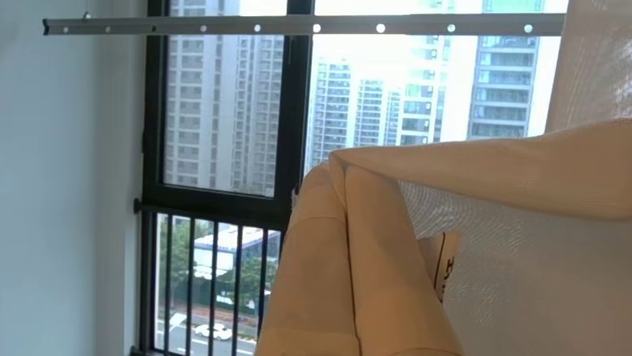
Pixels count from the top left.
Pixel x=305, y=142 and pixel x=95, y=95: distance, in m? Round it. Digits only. 1.0
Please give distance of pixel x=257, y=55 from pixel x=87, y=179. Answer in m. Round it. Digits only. 0.9
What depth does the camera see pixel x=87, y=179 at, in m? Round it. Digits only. 2.3
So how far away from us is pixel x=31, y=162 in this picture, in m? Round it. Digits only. 2.1
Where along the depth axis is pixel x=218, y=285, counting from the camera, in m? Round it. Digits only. 2.4
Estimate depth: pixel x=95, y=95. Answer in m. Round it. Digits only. 2.3
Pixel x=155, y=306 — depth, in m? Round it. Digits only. 2.5
